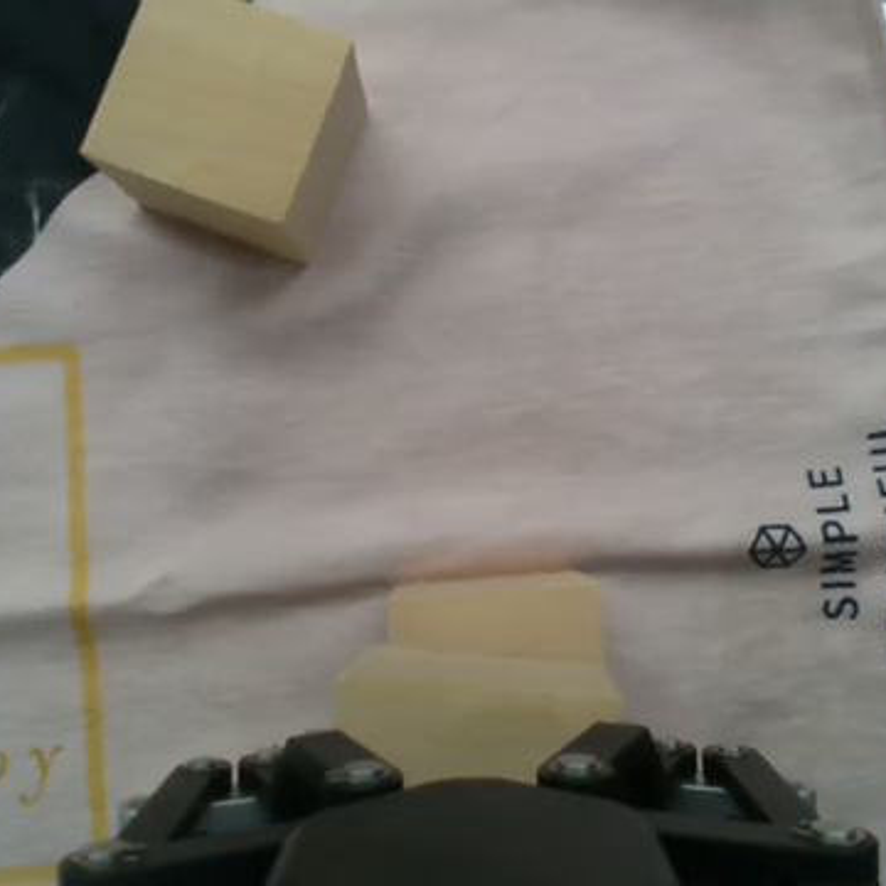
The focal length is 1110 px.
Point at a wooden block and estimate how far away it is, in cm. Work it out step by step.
Pixel: (522, 616)
Edge pixels: (390, 616), (601, 616)
Apparent span = 601 - 390 = 211 px
True span ~ 6.2 cm
Distance = focal length * true span / apparent span = 1110 * 6.2 / 211 = 32.6 cm
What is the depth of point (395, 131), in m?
0.378
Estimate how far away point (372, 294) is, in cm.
37.4
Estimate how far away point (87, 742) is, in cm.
36.0
